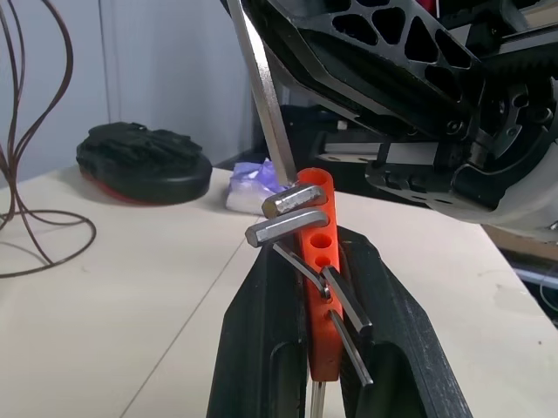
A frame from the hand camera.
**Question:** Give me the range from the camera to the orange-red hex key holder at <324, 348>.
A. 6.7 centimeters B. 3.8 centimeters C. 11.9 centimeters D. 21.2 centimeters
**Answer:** A

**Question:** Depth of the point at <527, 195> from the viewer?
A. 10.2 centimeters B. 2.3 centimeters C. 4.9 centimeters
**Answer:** A

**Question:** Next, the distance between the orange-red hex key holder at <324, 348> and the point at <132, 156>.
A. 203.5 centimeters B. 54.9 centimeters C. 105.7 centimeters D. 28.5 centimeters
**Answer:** B

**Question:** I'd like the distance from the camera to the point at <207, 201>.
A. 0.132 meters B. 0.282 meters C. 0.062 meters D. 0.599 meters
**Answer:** D

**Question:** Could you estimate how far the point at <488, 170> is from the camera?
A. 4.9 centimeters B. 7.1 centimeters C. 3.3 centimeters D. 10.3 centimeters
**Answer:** D

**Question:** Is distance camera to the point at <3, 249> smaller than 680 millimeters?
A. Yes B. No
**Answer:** A

